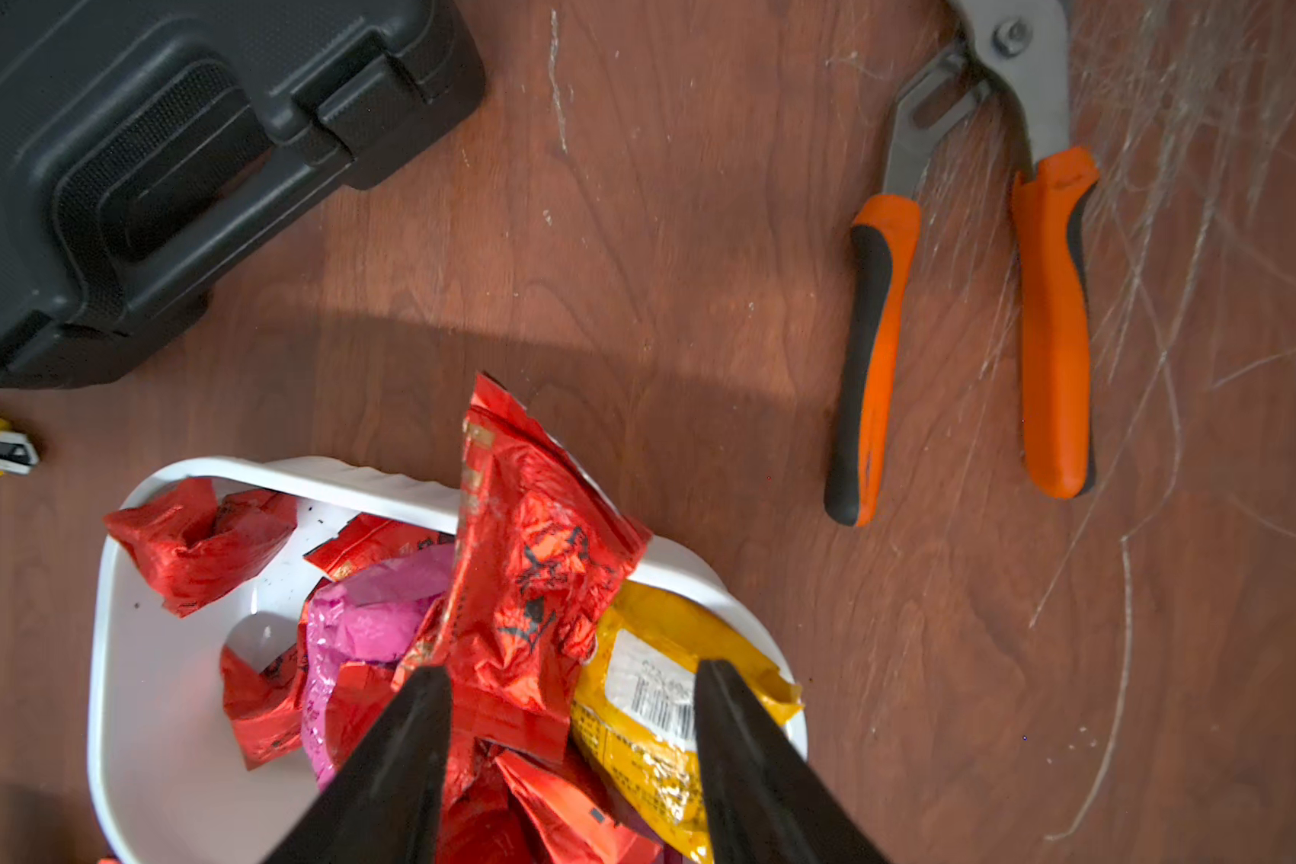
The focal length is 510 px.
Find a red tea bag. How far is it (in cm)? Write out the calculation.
Pixel: (196, 542)
Opposite edges: (184, 481), (238, 585)
Apparent size = √((238 - 184)² + (585 - 481)²) = 117 px
Real size ≈ 4.3 cm
Depth = focal length × real size / apparent size = 510 × 4.3 / 117 = 18.7 cm
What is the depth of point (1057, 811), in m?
0.20
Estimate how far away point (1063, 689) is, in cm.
20.0
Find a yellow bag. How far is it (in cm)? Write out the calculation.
Pixel: (658, 632)
Opposite edges: (625, 798), (724, 622)
Apparent size = √((724 - 625)² + (798 - 622)²) = 202 px
Real size ≈ 5.5 cm
Depth = focal length × real size / apparent size = 510 × 5.5 / 202 = 13.9 cm
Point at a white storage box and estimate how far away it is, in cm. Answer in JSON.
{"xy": [186, 809], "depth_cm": 21.0}
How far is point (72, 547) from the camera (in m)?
0.26
